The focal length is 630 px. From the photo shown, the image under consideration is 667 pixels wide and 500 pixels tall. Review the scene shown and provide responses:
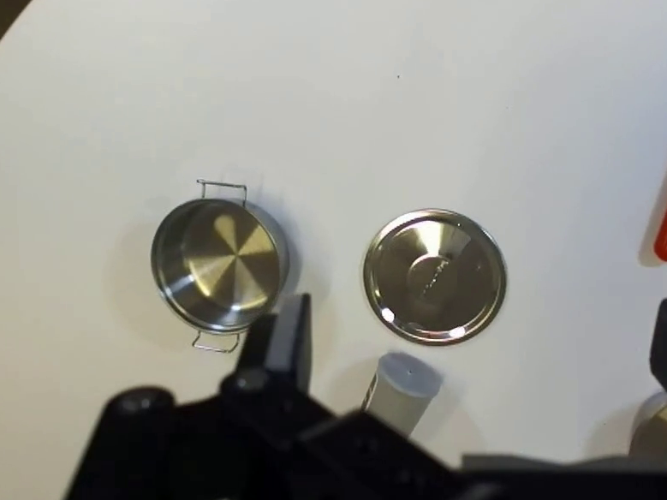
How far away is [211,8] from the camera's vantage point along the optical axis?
17.53 inches

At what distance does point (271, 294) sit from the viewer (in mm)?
460

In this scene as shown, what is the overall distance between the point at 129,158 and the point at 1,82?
4.95 inches

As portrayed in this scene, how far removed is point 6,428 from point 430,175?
1.514ft

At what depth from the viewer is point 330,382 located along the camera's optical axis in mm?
482

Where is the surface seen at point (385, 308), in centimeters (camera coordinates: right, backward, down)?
(3.8, -45.4, 4.3)

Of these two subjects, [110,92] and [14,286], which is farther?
[14,286]

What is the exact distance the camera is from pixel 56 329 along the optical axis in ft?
1.807

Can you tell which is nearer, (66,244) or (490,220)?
(490,220)

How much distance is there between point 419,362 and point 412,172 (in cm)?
13.9

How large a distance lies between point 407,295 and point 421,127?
0.387ft

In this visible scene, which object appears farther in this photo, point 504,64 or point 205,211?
point 205,211

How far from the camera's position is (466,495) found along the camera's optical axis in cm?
8.1

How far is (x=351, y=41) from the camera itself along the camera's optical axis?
0.422 m

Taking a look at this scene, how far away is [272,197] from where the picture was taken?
463mm

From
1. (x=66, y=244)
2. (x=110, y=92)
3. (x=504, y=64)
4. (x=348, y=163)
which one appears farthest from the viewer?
(x=66, y=244)

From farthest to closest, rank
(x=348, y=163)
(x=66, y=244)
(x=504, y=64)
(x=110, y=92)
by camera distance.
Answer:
(x=66, y=244), (x=110, y=92), (x=348, y=163), (x=504, y=64)

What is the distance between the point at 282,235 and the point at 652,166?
250 mm

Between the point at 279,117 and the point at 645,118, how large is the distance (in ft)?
0.792

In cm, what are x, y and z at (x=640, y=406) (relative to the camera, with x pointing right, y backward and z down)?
(21.1, -42.2, 10.7)

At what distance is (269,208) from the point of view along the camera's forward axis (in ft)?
1.528

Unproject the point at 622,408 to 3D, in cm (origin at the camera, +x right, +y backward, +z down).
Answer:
(20.0, -42.6, 11.0)

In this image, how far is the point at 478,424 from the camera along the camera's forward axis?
0.456 m
